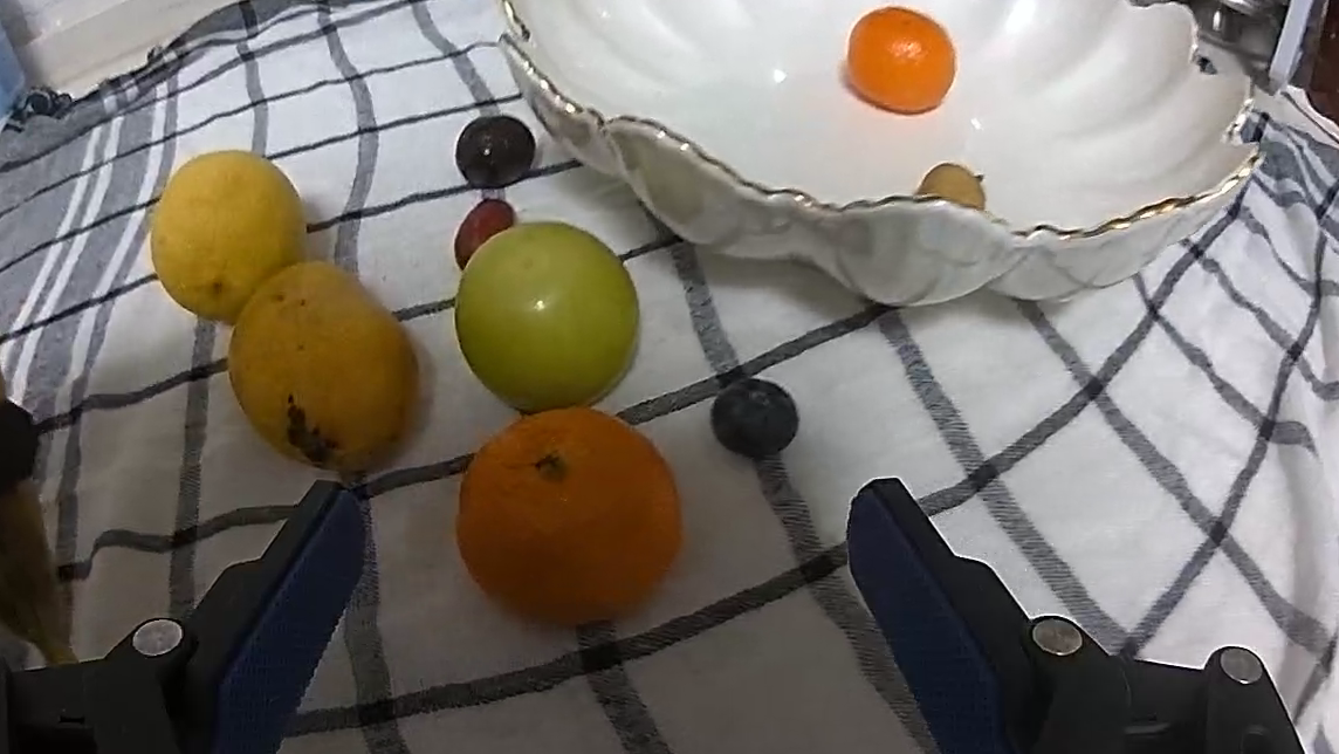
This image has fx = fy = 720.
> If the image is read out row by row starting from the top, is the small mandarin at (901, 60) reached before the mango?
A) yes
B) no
A) yes
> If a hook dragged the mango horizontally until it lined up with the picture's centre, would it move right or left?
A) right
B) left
A) right
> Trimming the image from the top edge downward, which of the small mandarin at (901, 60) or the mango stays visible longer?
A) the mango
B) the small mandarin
A) the mango
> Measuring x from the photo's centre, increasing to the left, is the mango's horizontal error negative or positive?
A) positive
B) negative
A) positive
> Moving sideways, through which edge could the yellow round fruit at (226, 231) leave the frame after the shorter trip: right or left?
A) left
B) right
A) left
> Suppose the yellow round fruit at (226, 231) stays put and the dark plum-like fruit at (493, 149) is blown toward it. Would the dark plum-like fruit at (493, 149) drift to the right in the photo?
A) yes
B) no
B) no
